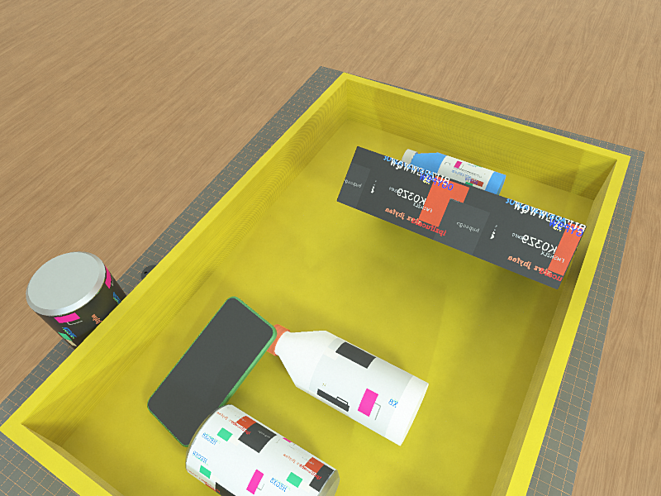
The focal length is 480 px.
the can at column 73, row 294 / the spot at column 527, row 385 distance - 452 mm.
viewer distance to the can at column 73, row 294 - 447 mm.
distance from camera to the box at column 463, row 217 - 444 mm.
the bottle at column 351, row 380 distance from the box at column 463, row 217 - 182 mm.
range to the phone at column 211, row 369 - 475 mm.
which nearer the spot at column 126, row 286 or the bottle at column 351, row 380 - The bottle at column 351, row 380.
